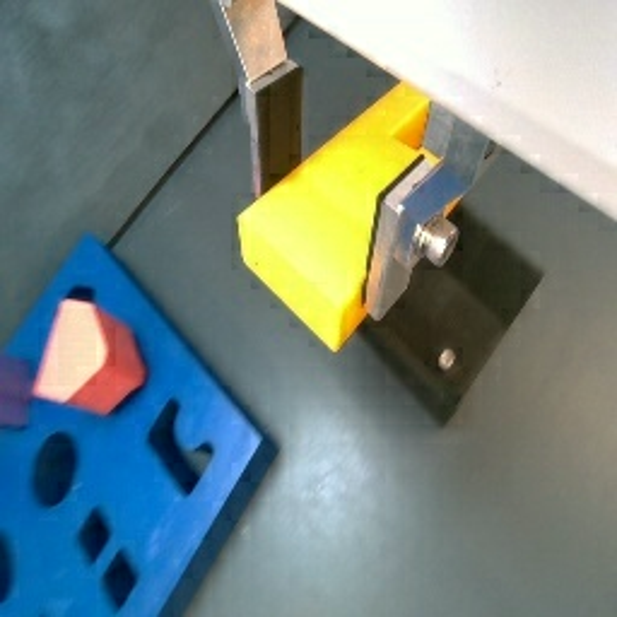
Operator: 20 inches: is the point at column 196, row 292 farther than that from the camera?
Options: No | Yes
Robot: No
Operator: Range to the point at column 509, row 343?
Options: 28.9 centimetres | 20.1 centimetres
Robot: 28.9 centimetres
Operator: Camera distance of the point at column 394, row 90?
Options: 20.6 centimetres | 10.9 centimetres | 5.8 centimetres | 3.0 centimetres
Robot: 20.6 centimetres
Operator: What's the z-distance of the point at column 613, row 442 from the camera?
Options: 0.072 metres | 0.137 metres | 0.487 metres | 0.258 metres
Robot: 0.258 metres
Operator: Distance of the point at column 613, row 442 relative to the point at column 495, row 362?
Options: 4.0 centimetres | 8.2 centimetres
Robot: 8.2 centimetres
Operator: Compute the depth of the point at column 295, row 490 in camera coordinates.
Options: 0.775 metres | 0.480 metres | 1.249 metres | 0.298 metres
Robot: 0.298 metres
